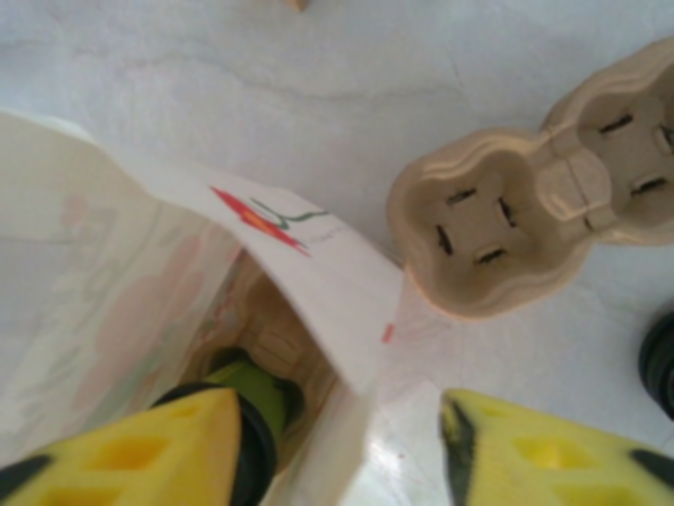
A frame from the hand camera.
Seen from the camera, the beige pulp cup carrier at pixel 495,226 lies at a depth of 11.1 inches.
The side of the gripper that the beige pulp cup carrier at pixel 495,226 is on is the right.
